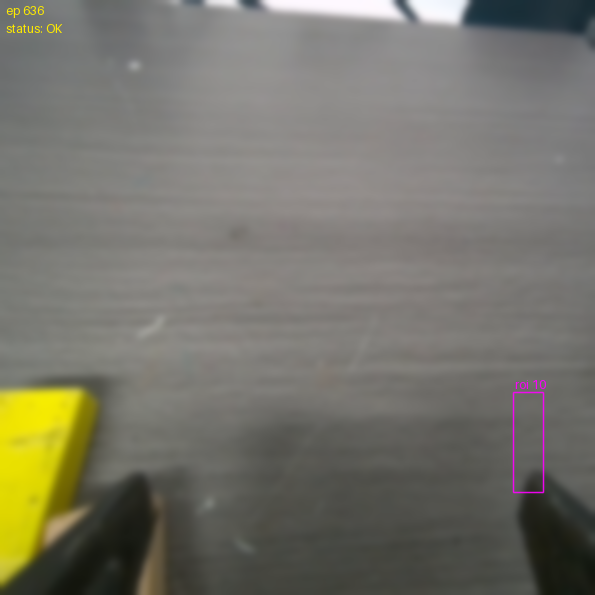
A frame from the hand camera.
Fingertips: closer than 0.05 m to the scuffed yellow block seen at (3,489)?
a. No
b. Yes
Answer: a.
